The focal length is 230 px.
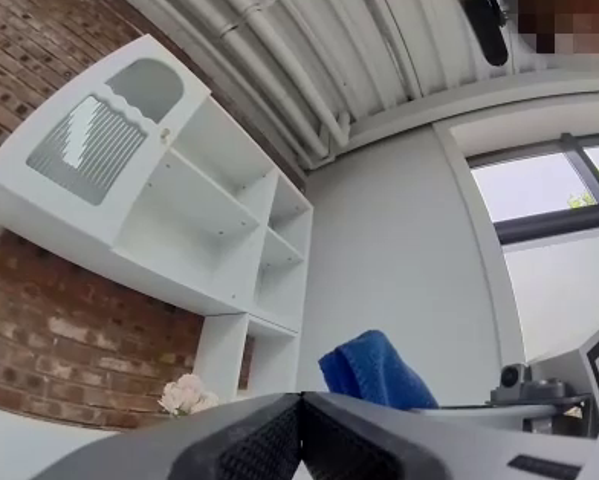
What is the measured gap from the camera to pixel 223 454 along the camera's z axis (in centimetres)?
4.4

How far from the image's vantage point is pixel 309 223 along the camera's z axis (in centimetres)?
118.0

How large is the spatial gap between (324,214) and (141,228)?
4.022 feet

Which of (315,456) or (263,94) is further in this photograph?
(263,94)

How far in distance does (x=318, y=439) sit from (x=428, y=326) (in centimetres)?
108.1

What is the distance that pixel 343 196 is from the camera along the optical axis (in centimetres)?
167.9

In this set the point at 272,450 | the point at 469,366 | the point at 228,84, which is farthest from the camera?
the point at 228,84

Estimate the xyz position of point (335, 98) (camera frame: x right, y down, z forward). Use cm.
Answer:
(28.5, -115.1, 175.3)

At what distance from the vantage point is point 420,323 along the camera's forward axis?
95.6 cm

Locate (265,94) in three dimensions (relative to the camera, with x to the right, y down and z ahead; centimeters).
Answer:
(-22.0, -96.3, 141.3)

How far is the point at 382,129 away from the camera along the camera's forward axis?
1.689 meters

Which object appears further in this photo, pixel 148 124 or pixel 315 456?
pixel 148 124

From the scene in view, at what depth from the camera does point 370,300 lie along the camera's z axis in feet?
3.782

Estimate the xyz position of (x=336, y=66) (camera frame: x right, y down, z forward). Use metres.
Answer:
(0.270, -1.288, 1.527)

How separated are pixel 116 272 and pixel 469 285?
1345 millimetres

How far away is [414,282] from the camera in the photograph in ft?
3.532

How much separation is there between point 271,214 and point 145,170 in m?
0.804

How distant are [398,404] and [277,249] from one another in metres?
0.904

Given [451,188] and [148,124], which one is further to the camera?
[451,188]

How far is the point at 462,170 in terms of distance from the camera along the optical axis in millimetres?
1236

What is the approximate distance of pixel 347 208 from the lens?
1.585m

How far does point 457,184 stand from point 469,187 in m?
0.080

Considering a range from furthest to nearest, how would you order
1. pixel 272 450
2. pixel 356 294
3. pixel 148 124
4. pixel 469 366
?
pixel 356 294
pixel 469 366
pixel 148 124
pixel 272 450
